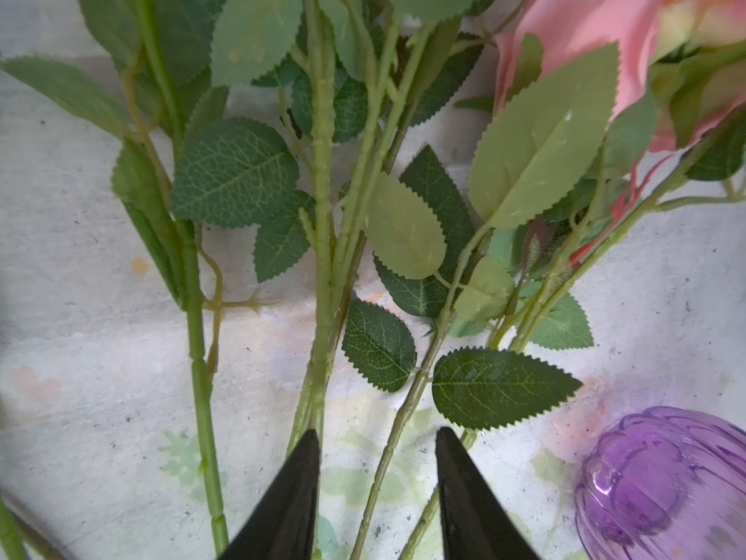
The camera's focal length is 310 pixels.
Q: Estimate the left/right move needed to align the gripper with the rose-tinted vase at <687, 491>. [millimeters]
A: 135 millimeters to the right
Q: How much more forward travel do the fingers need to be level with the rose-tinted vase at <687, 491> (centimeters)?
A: approx. 2.0 centimeters
